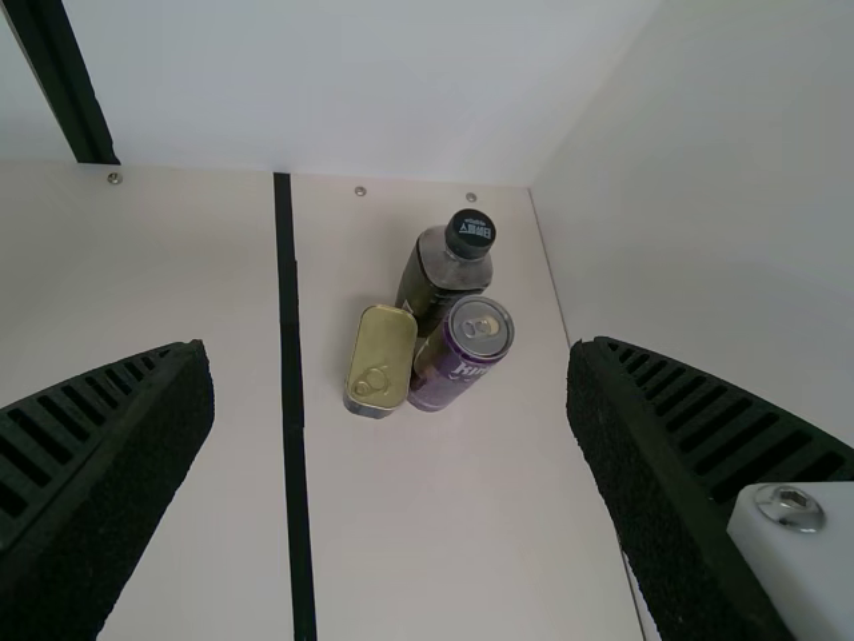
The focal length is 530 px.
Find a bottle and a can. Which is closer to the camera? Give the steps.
Bottle: at (449, 267), depth ≈ 44.7 cm
Can: at (473, 337), depth ≈ 40.1 cm
Depths: 40.1 < 44.7
Closer to the camera: can
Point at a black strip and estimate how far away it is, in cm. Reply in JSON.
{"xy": [40, 23], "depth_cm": 40.5}
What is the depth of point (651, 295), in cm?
48.8
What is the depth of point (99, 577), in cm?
7.3
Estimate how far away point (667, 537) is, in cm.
7.1
